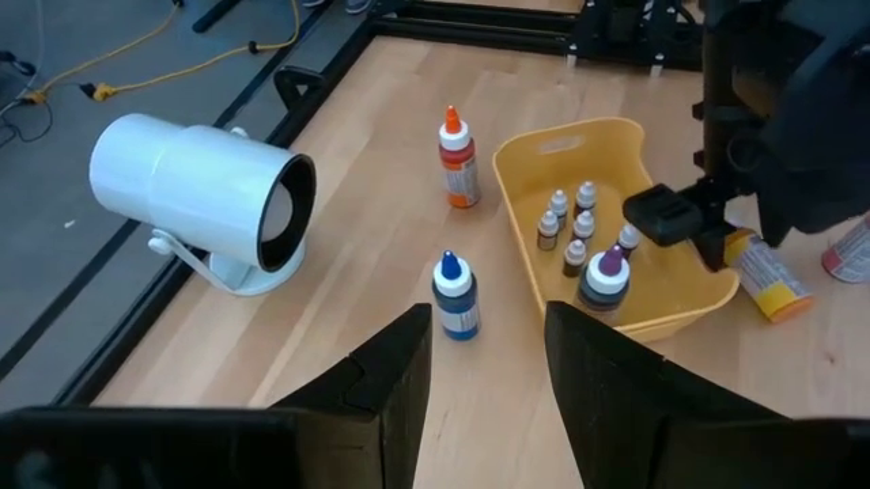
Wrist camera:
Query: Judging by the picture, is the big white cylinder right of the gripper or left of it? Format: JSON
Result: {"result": "left"}
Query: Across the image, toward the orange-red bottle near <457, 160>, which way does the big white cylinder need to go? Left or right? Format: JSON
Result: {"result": "right"}
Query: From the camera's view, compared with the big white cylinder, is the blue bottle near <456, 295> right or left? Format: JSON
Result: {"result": "right"}
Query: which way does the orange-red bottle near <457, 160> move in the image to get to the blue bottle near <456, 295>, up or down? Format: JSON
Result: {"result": "down"}
